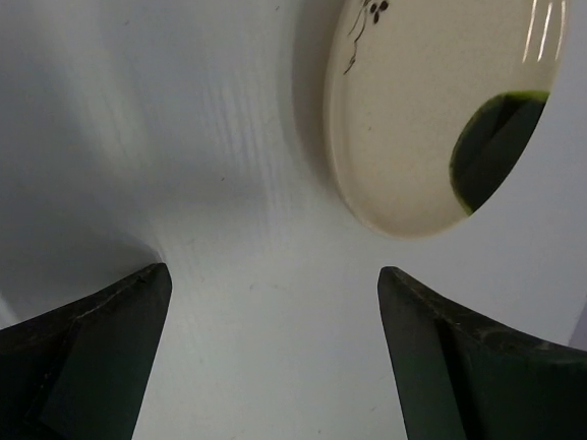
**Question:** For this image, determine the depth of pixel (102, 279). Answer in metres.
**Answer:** 0.138 m

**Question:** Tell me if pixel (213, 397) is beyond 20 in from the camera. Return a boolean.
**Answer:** false

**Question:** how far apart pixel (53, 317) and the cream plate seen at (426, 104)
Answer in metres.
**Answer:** 0.174 m

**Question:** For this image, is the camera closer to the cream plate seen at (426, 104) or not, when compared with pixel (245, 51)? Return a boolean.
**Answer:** false

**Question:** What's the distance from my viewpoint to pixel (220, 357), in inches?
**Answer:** 7.3 in

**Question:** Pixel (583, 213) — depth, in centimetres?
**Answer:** 37.2 cm

